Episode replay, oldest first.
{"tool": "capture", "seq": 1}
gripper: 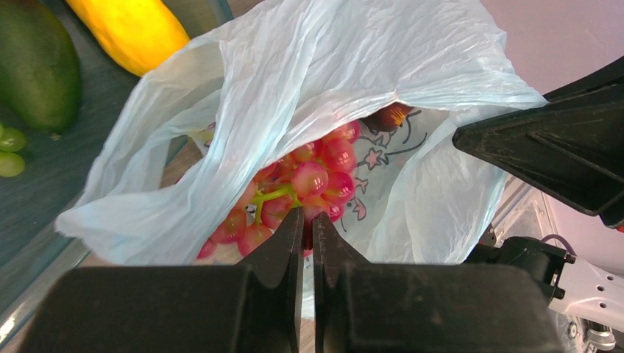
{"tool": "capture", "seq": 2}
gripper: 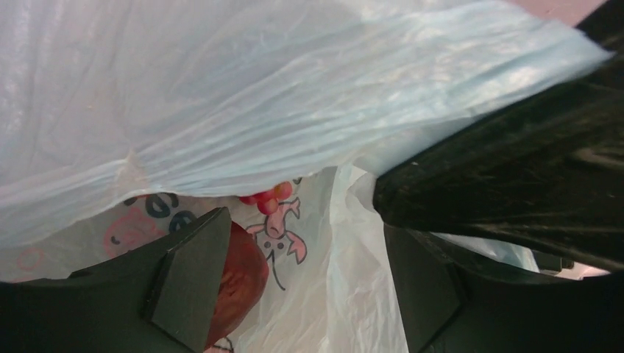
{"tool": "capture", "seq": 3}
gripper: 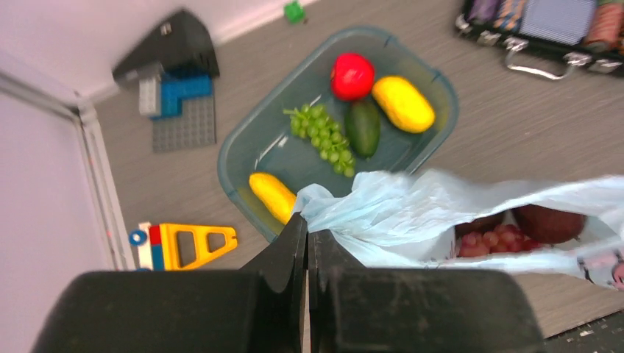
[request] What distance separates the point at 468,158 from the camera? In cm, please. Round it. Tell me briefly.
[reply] It's roughly 54 cm from the lens.
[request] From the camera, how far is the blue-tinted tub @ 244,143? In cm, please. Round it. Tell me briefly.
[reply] 53 cm from the camera.
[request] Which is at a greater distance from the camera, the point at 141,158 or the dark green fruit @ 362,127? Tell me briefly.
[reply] The point at 141,158, I'd say.
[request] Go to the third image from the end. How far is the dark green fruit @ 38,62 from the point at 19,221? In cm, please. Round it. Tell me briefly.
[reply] They're about 13 cm apart.
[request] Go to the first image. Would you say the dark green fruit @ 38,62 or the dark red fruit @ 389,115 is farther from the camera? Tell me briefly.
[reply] The dark red fruit.
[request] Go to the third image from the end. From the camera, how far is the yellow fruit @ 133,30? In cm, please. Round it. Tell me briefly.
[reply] Approximately 24 cm.
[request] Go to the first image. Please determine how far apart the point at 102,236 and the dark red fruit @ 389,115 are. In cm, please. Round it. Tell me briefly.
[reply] approx 32 cm
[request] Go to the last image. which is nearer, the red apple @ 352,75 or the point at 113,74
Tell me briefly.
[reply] The red apple @ 352,75 is closest.
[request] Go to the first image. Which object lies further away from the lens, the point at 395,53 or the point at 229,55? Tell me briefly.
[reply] The point at 395,53 sits farther back.
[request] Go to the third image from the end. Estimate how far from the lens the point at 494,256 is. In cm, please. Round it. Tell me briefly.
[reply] Depth: 45 cm.
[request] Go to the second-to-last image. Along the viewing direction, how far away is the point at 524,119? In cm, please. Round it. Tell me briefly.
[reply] Somewhere near 5 cm.
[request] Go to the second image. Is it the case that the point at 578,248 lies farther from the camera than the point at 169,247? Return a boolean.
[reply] false
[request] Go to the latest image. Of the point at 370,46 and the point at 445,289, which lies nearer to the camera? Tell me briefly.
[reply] The point at 445,289 is the nearer one.
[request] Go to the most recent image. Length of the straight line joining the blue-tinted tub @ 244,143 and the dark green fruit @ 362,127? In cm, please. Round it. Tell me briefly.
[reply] approx 20 cm
